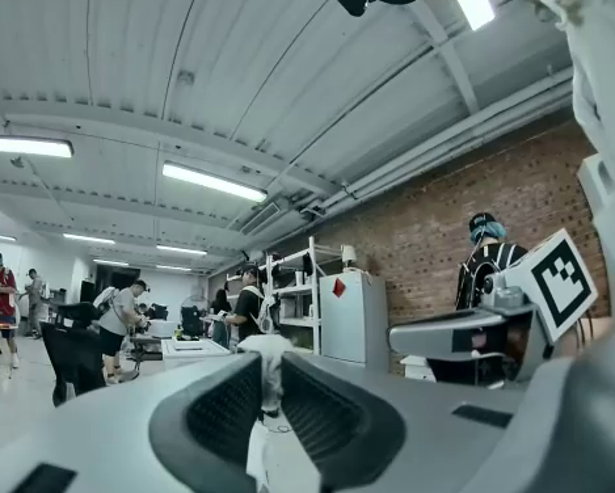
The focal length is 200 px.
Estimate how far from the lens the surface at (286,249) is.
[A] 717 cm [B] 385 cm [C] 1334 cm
[B]
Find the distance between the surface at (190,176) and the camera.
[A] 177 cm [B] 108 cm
[A]
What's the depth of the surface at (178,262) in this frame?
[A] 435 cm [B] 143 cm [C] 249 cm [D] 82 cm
[A]
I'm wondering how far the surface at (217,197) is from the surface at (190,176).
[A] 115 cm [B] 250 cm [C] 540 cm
[A]
